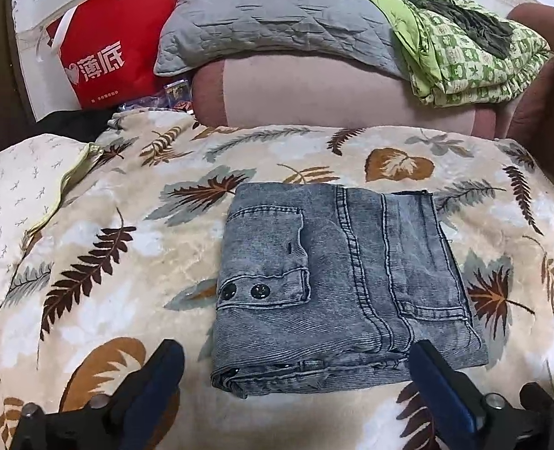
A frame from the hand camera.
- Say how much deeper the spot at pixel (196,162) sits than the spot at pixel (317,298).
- 27.1 cm.
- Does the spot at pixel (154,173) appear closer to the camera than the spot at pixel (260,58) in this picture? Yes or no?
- Yes.
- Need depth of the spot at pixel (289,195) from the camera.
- 28.1 cm.
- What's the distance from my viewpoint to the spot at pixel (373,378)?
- 17.0 cm.
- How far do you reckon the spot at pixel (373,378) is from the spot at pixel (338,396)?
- 2.9 cm.
